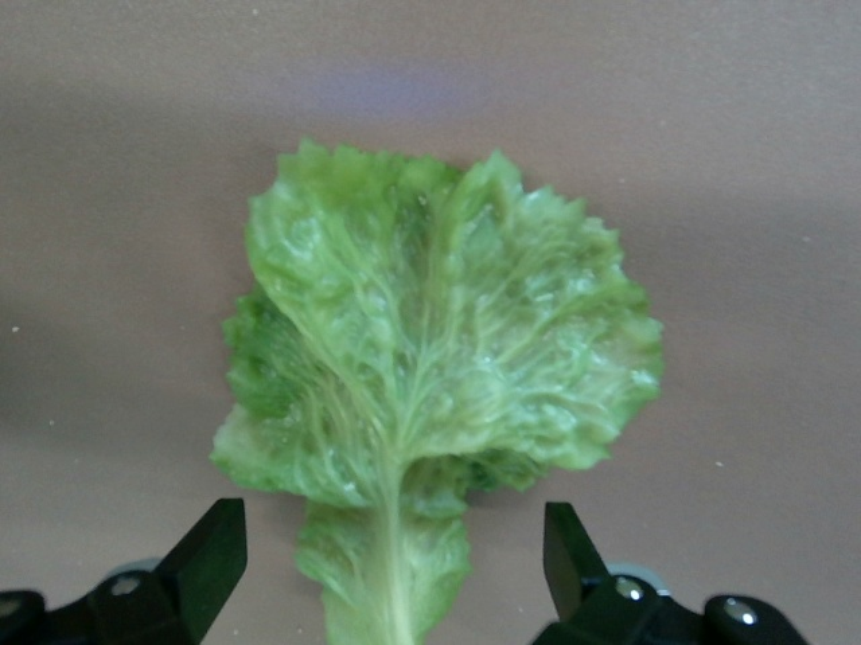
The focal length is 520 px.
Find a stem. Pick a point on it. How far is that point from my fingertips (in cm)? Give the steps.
Where the fingertips would meet: at (399, 514), depth ≈ 16.4 cm
Stem: at (398, 591), depth ≈ 15.0 cm
Forward = object depth - fingertip depth = 15.0 - 16.4 = -1.4 cm
Right of the fingertips ≈ 0.1 cm
Down from the fingertips ≈ 1.8 cm
Straight-line distance = √(forward² + right² + down²) = √((-1.4)² + 0.1² + 1.8²) = 2.3 cm
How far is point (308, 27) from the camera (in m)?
0.119
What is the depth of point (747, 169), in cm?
12.9
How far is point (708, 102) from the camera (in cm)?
12.3
